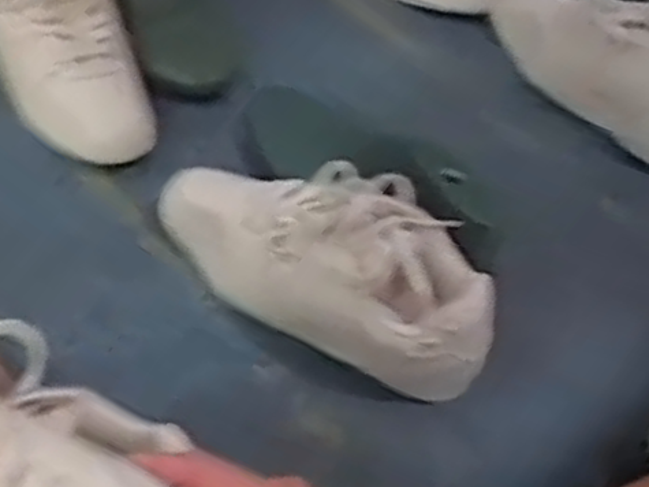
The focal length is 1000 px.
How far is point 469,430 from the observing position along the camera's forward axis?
68.5 centimetres

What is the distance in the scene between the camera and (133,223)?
0.79 m

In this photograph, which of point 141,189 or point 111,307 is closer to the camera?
point 111,307

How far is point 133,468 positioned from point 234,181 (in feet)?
1.17

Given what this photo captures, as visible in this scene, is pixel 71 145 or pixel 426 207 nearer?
pixel 426 207

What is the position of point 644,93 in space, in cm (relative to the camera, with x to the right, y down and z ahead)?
(27.8, -13.0, 87.9)

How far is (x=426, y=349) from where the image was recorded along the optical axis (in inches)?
25.82

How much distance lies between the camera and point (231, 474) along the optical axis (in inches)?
17.67

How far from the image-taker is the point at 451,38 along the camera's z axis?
1.03m

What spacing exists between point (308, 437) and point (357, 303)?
97mm

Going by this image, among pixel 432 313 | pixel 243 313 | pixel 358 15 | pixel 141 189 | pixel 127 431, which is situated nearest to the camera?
pixel 127 431

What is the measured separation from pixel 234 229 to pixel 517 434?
24.3cm

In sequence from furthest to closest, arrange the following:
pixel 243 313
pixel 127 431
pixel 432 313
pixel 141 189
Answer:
pixel 141 189 > pixel 243 313 > pixel 432 313 > pixel 127 431

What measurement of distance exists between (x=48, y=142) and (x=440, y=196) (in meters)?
0.32

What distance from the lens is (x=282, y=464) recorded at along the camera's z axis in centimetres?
65.9

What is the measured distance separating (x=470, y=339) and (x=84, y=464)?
1.024ft

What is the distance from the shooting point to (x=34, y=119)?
2.688 ft

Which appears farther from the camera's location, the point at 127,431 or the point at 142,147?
the point at 142,147

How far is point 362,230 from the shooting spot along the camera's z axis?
26.59 inches

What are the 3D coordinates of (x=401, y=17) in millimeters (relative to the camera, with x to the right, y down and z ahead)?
(81, -239, 1064)

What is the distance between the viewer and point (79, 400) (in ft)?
1.72

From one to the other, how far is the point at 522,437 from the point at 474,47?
46.7 centimetres

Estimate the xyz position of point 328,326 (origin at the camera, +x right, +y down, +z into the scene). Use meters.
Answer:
(0.003, 0.056, 0.677)
